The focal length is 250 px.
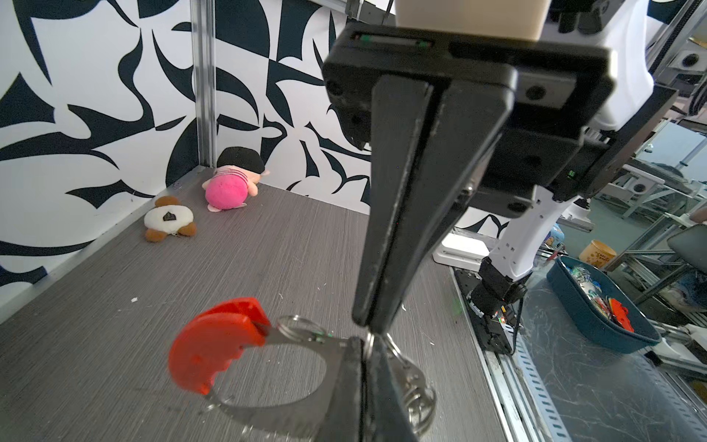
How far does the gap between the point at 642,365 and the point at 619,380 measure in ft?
0.43

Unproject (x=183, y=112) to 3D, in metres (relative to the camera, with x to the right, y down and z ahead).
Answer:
(-0.442, -0.229, 0.607)

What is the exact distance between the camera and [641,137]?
0.28 meters

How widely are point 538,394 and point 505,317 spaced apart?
0.14 m

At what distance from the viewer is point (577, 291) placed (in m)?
0.66

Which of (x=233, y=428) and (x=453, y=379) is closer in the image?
(x=233, y=428)

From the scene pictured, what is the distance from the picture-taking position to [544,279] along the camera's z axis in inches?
30.74

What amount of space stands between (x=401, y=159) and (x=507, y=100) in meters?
0.04

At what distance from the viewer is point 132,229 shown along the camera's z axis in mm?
470

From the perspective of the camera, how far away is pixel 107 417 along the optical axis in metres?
0.28

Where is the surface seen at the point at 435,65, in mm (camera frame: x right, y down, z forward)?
(24, -46, 83)

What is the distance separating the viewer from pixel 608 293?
2.391ft

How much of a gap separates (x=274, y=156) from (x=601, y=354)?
0.98 metres

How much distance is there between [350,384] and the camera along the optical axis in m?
0.07

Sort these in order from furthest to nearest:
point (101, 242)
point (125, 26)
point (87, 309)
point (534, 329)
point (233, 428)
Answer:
point (534, 329)
point (101, 242)
point (125, 26)
point (87, 309)
point (233, 428)

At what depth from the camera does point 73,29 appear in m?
0.35

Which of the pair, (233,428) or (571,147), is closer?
(571,147)
